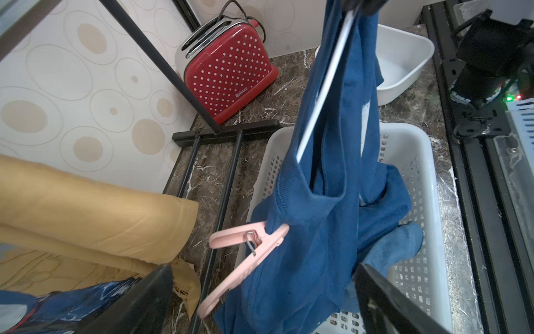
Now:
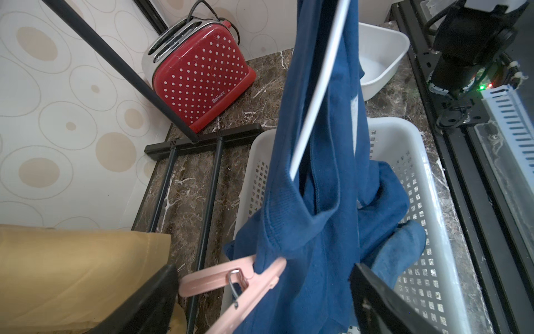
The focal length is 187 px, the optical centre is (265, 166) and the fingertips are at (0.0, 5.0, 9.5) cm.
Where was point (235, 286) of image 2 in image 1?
[250, 243]
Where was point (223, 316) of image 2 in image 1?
[244, 261]
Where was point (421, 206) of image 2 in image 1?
[422, 210]
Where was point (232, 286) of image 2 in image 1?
[249, 242]
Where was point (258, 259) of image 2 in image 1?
[269, 223]
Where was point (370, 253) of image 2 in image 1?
[367, 246]
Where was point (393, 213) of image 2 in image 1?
[394, 212]
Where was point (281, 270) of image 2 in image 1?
[285, 233]
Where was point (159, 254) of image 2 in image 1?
[189, 216]
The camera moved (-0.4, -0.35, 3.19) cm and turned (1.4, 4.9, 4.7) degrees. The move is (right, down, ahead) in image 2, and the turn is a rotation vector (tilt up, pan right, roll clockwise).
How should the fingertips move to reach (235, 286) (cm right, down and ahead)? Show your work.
Same point in image 1: (250, 243)
Lens distortion: small
With the camera's turn undone = (250, 243) rotated by (-1.4, -4.9, -4.7) degrees = (240, 251)
Parallax in y = 251 − 286 = -35 px
Pixels from centre = 251 − 166 = 85 px
Depth = (focal length × move down − pixels from centre × move ahead) / parallax = (187 × (-0.35) − 85 × 3.19) / (-35) = (-65.45 − 271.15) / (-35) = -336.6 / (-35) = 9.6 cm
Right of the camera ≈ -1.5 cm
Down from the camera ≈ 5.8 cm
Offset = (right, down, depth) − fingertips = (-1.5, 5.8, 9.6) − (0.0, 5.0, 9.5) = (-1.5, 0.8, 0.1) cm
If I closed now, would that point be between the fingertips? yes
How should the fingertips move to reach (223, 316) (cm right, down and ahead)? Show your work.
Same point in image 1: (244, 261)
Lens distortion: small
With the camera's turn undone = (244, 261) rotated by (-1.4, -4.9, -4.7) degrees = (236, 270)
Parallax in y = 270 − 316 = -46 px
Pixels from centre = 270 − 166 = 104 px
Depth = (focal length × move down − pixels from centre × move ahead) / parallax = (187 × (-0.35) − 104 × 3.19) / (-46) = (-65.45 − 331.76) / (-46) = -397.21 / (-46) = 8.6 cm
Right of the camera ≈ -1.9 cm
Down from the camera ≈ 6.5 cm
Offset = (right, down, depth) − fingertips = (-1.9, 6.5, 8.6) − (0.0, 5.0, 9.5) = (-1.9, 1.5, -0.9) cm
If I closed now, would that point be between the fingertips? yes
